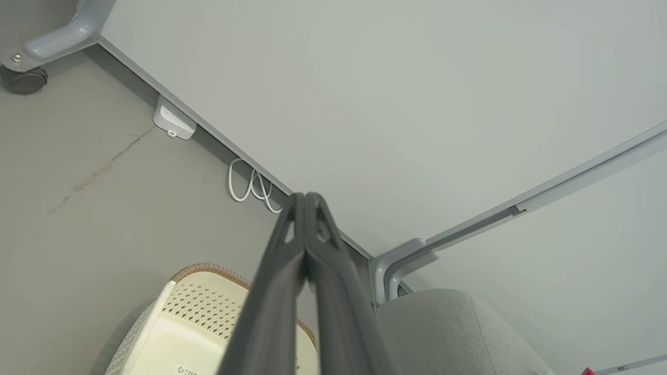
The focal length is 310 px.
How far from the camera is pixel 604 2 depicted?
52.0 cm

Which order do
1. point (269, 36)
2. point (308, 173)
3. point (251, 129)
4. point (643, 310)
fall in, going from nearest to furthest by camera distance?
point (269, 36) → point (251, 129) → point (308, 173) → point (643, 310)

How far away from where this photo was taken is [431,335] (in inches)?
24.45

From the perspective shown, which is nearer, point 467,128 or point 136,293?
point 136,293

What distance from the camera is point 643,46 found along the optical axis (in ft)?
1.846

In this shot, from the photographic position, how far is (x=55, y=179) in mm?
452

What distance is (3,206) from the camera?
38.3 cm

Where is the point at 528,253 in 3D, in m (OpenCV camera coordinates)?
(0.568, 0.192, 0.929)

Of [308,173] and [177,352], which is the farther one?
[308,173]

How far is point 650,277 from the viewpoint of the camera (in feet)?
3.169

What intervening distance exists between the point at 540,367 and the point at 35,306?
36.15 inches

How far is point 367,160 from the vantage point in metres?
0.744

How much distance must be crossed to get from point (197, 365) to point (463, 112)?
68.4 cm

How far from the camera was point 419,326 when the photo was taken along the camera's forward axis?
2.133ft

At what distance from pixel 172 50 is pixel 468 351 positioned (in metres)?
0.806

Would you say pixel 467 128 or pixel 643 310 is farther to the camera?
pixel 643 310

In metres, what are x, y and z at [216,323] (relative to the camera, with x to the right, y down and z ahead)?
(-0.194, 0.225, 0.498)

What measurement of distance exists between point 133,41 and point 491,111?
74.9 cm

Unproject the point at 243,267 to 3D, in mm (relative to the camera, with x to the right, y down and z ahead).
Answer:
(-197, 175, 663)

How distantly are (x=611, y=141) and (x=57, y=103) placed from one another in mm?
1131

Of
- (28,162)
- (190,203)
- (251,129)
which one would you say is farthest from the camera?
(251,129)

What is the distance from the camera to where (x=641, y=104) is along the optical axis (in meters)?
0.632

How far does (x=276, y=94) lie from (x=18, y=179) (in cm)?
45.9
